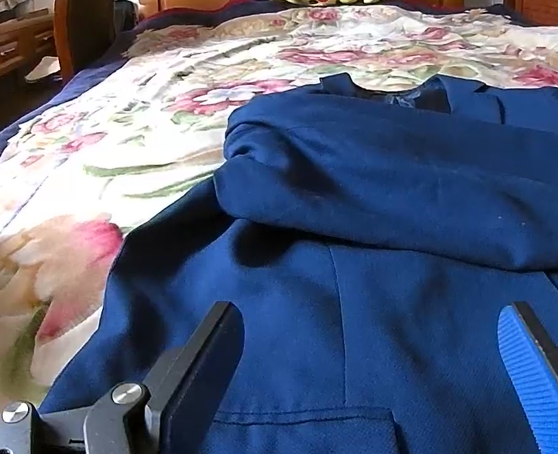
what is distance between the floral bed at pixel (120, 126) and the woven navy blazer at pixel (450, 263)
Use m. Close to 0.485 meters.
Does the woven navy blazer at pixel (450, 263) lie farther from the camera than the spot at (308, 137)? No.
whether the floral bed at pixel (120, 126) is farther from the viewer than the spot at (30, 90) No.
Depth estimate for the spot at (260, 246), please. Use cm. Close to 23.5 centimeters.
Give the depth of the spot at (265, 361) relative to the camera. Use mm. Estimated at 174 millimeters.
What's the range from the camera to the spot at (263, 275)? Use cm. 21.5 centimeters or so.
